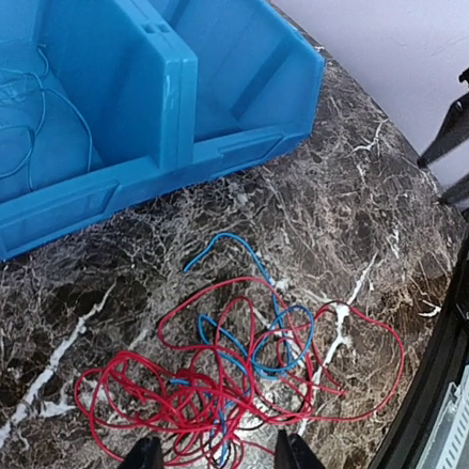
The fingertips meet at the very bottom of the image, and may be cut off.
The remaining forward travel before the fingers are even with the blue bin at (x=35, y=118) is 0.208m.
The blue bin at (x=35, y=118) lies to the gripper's left.
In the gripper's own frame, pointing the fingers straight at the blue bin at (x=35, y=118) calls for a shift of 0.140m left and 0.085m up.
